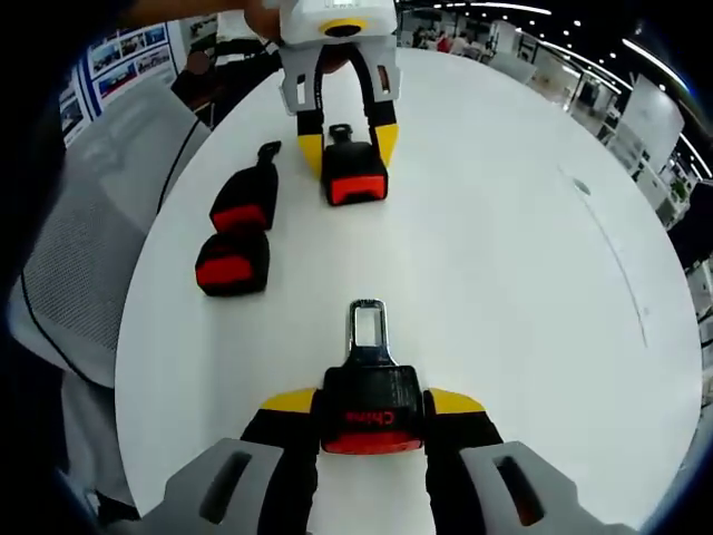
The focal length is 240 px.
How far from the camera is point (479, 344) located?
139mm

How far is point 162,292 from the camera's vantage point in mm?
159

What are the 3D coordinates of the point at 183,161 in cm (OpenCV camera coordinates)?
(-29.9, -19.2, 27.0)

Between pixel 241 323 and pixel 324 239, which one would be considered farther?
pixel 324 239

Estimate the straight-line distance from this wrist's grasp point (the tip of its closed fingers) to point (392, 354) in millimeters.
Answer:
23

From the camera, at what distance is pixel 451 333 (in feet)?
0.472

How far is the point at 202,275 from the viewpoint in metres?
0.138

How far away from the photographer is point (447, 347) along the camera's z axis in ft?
0.458

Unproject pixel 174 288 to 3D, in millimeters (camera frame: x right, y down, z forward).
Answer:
(-169, 10, 161)

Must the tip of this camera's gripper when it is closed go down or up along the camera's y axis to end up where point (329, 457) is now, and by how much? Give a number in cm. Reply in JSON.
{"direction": "down", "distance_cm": 4.4}

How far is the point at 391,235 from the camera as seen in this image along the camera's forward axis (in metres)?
0.181

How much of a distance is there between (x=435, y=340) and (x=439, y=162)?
19.5 cm

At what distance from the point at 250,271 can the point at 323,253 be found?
0.057 meters

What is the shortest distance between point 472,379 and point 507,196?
0.190 meters

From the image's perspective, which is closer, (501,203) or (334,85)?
(501,203)

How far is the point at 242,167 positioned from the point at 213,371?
0.230m

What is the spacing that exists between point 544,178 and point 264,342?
1.221ft

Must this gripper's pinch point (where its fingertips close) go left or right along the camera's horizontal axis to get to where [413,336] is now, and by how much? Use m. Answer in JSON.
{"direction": "right", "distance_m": 0.028}

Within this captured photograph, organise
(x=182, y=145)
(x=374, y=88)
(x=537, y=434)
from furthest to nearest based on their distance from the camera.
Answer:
(x=182, y=145)
(x=374, y=88)
(x=537, y=434)

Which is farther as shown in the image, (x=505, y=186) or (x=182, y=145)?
(x=182, y=145)

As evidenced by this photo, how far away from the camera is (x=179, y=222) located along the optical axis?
200mm

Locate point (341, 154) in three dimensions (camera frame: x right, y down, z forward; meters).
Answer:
(-0.020, -0.111, 0.193)

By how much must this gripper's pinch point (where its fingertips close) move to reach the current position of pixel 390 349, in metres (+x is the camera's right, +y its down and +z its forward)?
(0.012, -0.017, 0.015)

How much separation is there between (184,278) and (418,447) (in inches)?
8.50

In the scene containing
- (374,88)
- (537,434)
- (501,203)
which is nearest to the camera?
(537,434)

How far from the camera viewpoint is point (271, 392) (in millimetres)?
127

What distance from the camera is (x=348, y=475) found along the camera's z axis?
0.102 meters
